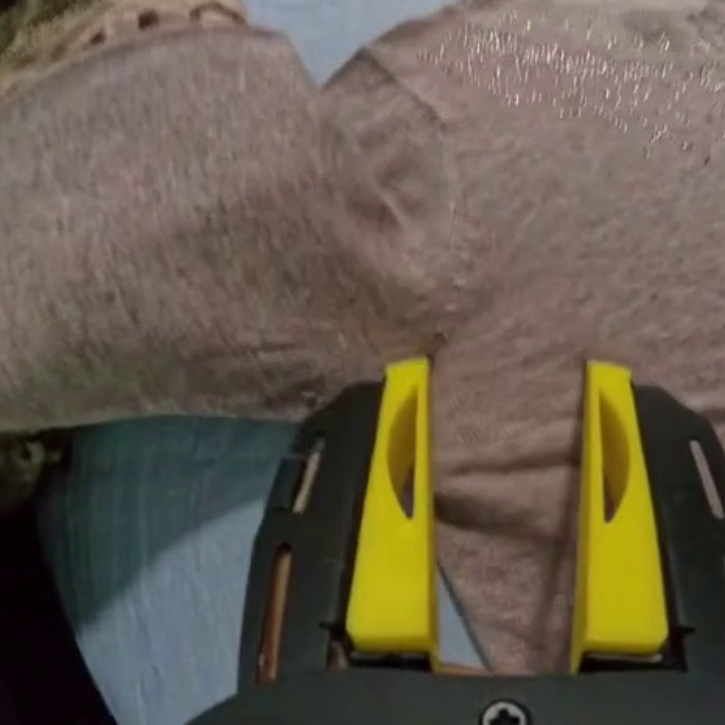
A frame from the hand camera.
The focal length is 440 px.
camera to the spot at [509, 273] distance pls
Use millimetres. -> 172 millimetres
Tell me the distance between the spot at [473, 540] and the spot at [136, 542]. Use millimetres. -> 165 millimetres
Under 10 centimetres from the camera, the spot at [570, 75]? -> no
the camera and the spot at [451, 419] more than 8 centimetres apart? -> yes
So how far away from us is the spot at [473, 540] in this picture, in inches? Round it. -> 6 inches
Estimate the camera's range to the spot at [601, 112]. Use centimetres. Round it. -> 19 centimetres
